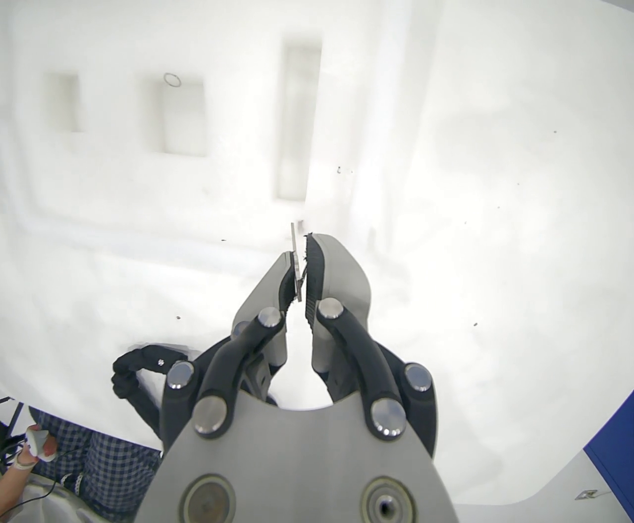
Is the camera closer to the spot at pixel 442,356 than to the spot at pixel 177,237? Yes or no? -> no
The spot at pixel 177,237 to the spot at pixel 531,327, how far in cm? No need to be exact. Digits only. -> 33
From the viewpoint of this shot, is the spot at pixel 191,117 under 7 centimetres away? Yes or no? -> no
Distance of the spot at pixel 191,117 relative to the spot at pixel 542,180 in cm? No need to be exact. Digits only. -> 26
Report the depth value at the spot at pixel 338,231. Answer in cm. No need to be exact. Digits only. -> 18
Looking at this photo, would you say the spot at pixel 542,180 is nearer to the camera than the spot at pixel 531,327? Yes or no? -> yes
Can you measure the spot at pixel 392,204 to the spot at pixel 338,231 in cm? No need to be exact. Digits only. -> 5
The spot at pixel 392,204 — depth in cm? No need to be exact. Digits only. -> 19
